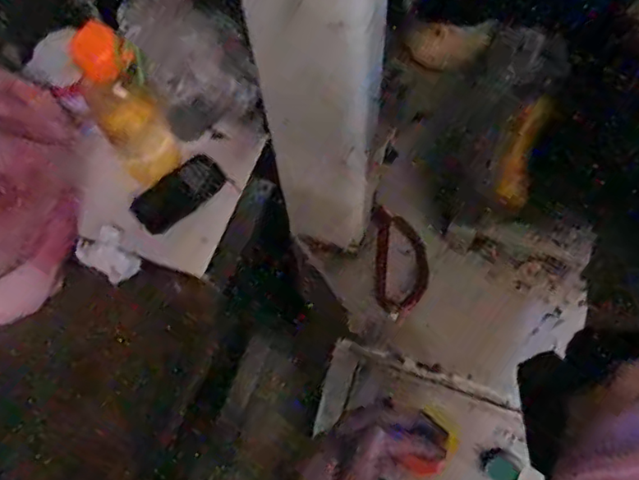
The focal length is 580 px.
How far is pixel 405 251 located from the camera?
1.740ft

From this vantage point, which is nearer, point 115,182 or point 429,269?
point 429,269

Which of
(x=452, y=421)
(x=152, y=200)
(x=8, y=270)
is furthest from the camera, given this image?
(x=152, y=200)

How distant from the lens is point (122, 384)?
2.178ft

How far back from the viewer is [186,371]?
67.1cm

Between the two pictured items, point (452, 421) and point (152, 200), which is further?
point (152, 200)

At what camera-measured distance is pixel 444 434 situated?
488 millimetres

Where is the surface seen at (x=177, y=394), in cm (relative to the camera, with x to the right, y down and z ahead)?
(-16.1, 17.6, 66.4)

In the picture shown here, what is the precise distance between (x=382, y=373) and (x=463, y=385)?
0.229 ft

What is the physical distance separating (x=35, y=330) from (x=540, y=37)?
0.596 m

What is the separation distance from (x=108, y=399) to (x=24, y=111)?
1.131 feet

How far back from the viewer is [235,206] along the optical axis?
71.0cm

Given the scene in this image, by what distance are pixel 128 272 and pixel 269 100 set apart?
1.364ft

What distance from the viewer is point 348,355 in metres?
0.519

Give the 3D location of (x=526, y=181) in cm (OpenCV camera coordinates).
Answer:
(14.3, -4.1, 40.2)

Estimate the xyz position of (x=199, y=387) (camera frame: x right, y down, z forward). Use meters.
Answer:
(-0.137, 0.168, 0.664)

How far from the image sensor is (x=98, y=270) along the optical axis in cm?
67.8

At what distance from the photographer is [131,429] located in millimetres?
652

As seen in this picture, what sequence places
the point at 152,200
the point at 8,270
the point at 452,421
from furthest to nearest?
1. the point at 152,200
2. the point at 8,270
3. the point at 452,421

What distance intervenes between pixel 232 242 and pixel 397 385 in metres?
0.286

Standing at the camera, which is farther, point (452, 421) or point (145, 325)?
point (145, 325)

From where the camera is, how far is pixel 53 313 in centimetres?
67.1

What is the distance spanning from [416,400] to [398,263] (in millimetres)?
121
